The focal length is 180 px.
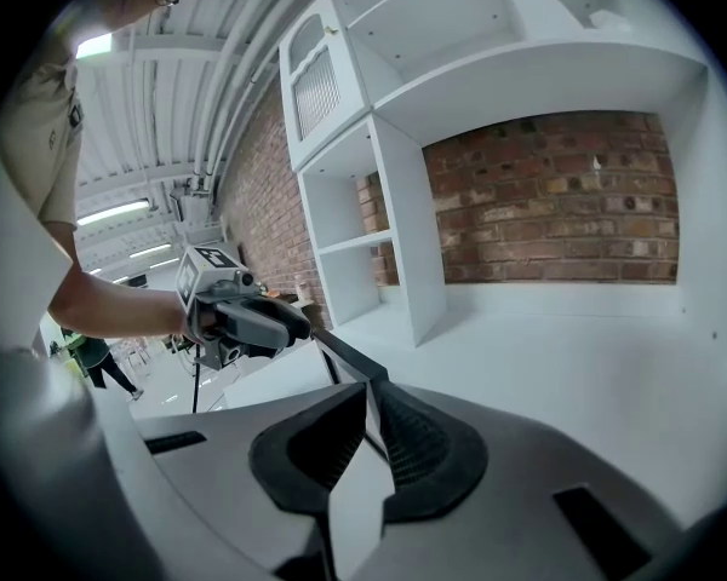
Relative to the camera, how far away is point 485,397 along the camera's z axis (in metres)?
0.217

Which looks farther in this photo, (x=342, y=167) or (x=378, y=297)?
(x=378, y=297)

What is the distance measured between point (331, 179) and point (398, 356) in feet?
1.839

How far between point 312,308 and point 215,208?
361.6 centimetres

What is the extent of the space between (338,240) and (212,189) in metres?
3.591

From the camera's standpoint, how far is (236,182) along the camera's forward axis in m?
1.750

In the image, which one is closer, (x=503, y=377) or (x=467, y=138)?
(x=503, y=377)

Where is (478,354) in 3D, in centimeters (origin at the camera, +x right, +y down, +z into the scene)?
(22.6, 12.6, 31.2)

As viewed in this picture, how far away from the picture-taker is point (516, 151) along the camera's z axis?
1.112ft

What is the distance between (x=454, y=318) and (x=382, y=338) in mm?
212

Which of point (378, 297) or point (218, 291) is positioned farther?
point (378, 297)

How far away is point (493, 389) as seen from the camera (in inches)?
8.85

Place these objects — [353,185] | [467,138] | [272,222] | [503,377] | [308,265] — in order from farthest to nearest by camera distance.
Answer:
1. [272,222]
2. [308,265]
3. [353,185]
4. [467,138]
5. [503,377]

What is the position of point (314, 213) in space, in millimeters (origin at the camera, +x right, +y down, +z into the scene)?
(-145, -226, 506)

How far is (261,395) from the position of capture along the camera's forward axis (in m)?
0.333

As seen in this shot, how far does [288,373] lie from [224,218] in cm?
328.1

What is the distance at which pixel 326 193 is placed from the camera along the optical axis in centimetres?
53.2

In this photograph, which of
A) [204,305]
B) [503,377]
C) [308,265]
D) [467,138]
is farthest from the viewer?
[308,265]

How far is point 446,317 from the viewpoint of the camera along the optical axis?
489 millimetres

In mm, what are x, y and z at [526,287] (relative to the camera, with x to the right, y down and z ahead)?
(424, -10, 378)

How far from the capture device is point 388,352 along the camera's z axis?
1.281 ft

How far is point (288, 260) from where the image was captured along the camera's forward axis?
1333 millimetres

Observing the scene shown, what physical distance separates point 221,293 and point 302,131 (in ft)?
1.654
